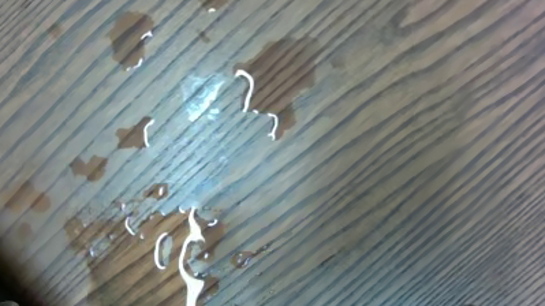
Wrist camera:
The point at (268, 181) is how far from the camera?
228 mm
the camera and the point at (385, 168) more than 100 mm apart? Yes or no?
Yes
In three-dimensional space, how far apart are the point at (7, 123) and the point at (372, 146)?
195 mm
